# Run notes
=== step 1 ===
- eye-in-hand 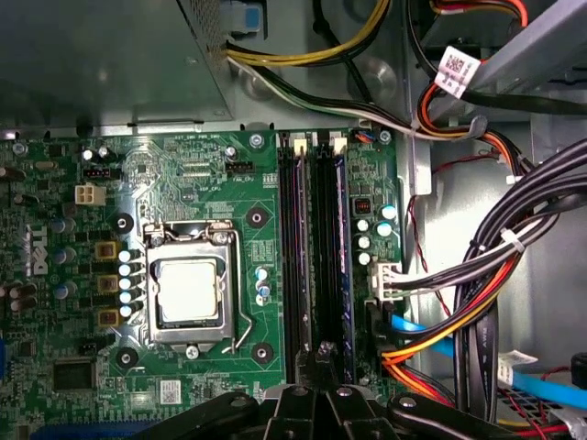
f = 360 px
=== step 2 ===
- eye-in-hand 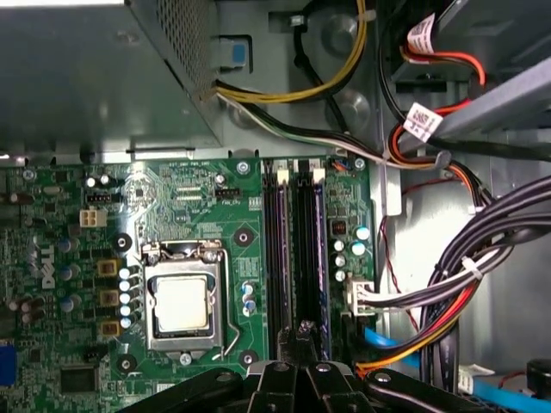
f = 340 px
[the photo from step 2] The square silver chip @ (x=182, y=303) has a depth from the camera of eight inches.
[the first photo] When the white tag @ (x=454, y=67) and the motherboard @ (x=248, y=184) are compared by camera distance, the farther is the motherboard.
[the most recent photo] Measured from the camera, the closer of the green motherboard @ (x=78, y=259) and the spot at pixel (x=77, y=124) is the spot at pixel (x=77, y=124).
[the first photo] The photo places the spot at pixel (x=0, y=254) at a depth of eight inches.
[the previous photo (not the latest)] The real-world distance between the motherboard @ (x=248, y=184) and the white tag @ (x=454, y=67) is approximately five inches.
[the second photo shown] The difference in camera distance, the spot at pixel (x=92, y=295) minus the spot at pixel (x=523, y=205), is two inches.
